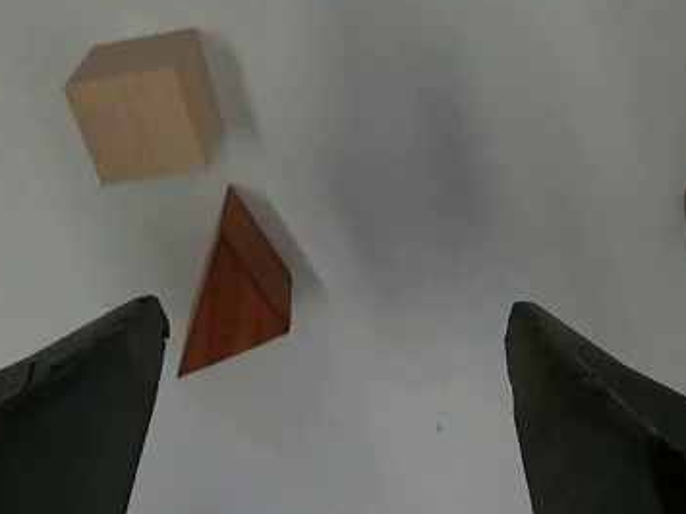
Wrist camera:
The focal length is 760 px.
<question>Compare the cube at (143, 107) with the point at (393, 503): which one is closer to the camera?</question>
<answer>the cube at (143, 107)</answer>
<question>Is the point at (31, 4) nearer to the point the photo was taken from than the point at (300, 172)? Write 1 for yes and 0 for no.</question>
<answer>1</answer>
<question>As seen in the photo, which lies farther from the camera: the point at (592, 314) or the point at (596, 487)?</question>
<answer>the point at (592, 314)</answer>
